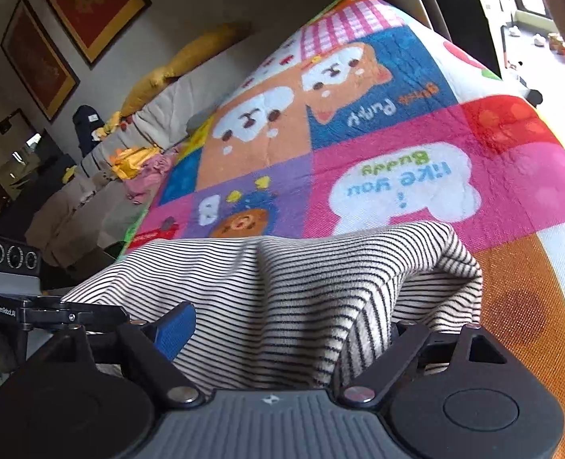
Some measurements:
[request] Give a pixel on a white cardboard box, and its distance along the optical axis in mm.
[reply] This image doesn't seem to have a white cardboard box in it.
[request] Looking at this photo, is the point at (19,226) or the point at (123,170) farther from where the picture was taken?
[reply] The point at (19,226)
